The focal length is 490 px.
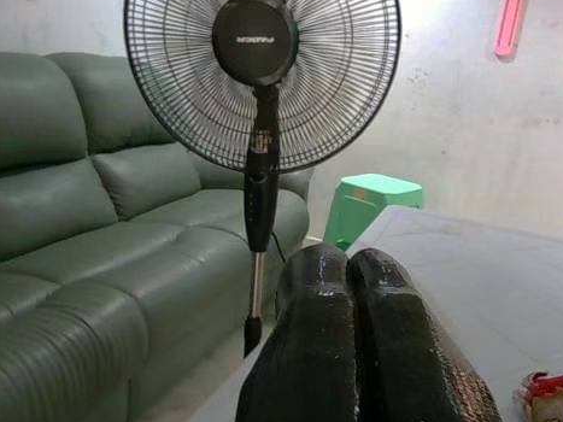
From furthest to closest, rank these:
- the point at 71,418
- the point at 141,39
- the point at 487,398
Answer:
1. the point at 71,418
2. the point at 141,39
3. the point at 487,398

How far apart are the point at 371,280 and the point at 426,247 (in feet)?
2.178

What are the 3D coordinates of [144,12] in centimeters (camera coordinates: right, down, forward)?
(-20.0, -28.9, 73.5)

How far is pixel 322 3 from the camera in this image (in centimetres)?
72.8

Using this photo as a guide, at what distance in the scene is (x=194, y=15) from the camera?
0.720 meters

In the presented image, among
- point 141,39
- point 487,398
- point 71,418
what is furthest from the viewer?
point 71,418

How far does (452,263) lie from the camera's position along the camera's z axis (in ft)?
2.185

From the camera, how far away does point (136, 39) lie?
0.754m

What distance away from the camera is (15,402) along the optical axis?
0.826 m

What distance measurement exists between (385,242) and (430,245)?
74 millimetres

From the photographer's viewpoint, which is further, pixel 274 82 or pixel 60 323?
pixel 60 323

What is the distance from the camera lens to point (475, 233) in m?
0.807

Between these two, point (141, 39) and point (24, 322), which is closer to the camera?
point (141, 39)

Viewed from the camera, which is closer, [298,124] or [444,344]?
[444,344]

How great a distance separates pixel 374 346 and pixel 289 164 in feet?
2.620

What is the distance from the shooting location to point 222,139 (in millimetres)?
819

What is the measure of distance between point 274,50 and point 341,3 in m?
0.124

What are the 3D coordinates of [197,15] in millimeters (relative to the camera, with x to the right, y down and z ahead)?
(-121, -281, 720)

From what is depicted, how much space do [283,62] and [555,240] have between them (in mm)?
546

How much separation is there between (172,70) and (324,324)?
0.744 metres

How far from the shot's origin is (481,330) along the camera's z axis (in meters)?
0.486

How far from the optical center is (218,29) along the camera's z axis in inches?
27.36

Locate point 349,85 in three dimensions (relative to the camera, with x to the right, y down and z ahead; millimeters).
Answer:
(107, -199, 778)
